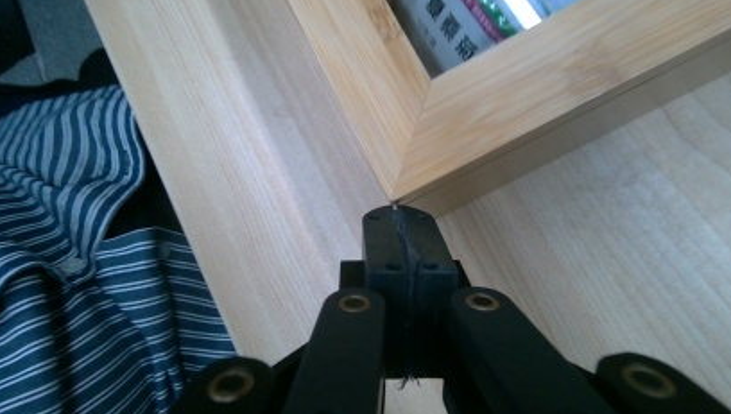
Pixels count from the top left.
Work out how far point column 119, row 294 is from the camera's viewpoint. (in centimeters) No need to be exact. -> 23 centimetres.
Please verify whether the lens is less than 8.8 centimetres from point column 86, row 355. Return a boolean. -> False
please estimate depth for point column 581, row 34
(in centimeters) No need to be exact. -> 9 centimetres.
Camera distance of point column 525, row 284 (centimeters)? No need to be exact. -> 17 centimetres.
Camera distance of point column 690, row 137 (centimeters)? No need to be exact. -> 16 centimetres.
Identify the one closer to the camera: point column 103, row 223 or point column 81, row 45. -> Point column 103, row 223.
